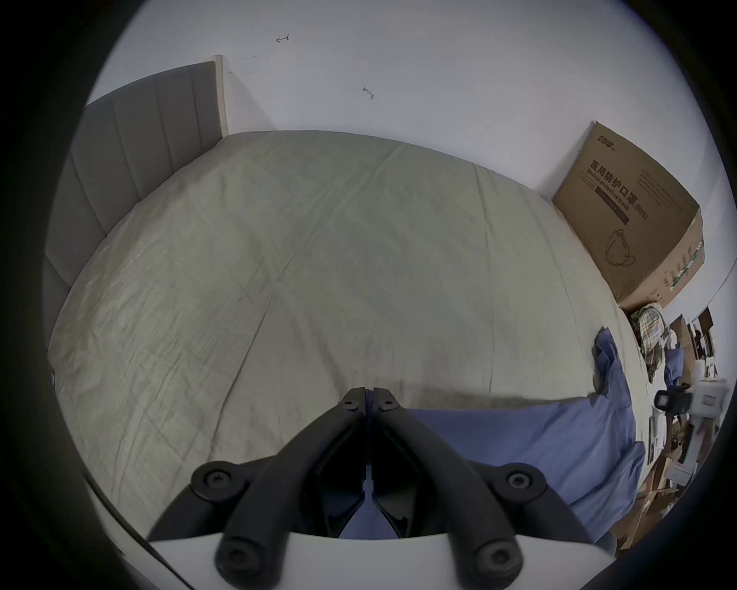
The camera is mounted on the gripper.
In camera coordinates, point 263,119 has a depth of 607 millimeters.
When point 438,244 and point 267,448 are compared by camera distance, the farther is point 438,244.
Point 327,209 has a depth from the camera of 338 millimeters.
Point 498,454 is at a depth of 162 millimeters.
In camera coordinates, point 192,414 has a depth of 144 millimeters.
